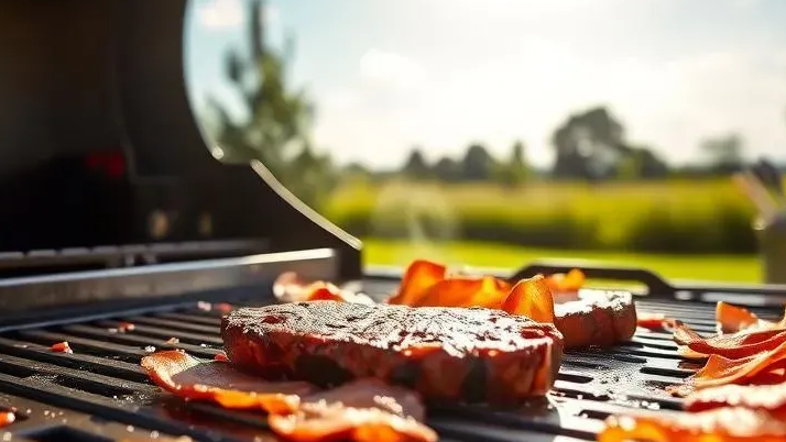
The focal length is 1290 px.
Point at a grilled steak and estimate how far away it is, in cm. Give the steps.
Location: (397, 349)
Endpoints: (222, 334), (560, 358)
Size in pixels = sqrt((560 - 222)^2 + (358 - 334)^2) = 339 px
Actual size ≈ 15.9 cm
Depth = focal length * actual size / size in pixels = 1290 * 15.9 / 339 = 60.5 cm
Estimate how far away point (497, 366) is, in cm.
56.3
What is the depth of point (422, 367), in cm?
56.9
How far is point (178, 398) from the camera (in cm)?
56.6
